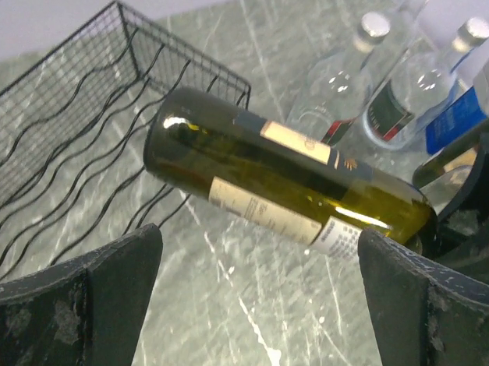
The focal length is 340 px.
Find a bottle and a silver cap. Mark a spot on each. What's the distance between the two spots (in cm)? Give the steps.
Bottle: pixel (272, 175), depth: about 21.9 cm
Silver cap: pixel (474, 31), depth: about 38.7 cm
Gap across the image: about 29.2 cm
Depth gap = 38.7 - 21.9 = 16.8 cm
Straight-line distance = sqrt(gap across the image^2 + depth gap^2) = sqrt(29.2^2 + 16.8^2) = 33.7 cm
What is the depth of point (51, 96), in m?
0.501
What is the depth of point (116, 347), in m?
0.104
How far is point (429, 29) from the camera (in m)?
0.758
